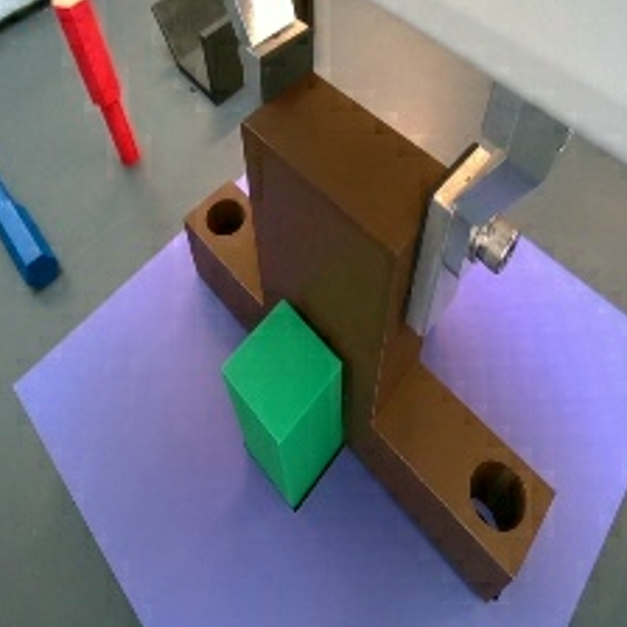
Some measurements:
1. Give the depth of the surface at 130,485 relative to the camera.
7.5 inches
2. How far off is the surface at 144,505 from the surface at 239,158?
9.0 inches
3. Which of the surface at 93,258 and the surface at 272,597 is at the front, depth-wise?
the surface at 272,597
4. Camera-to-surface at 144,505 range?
7.3 inches
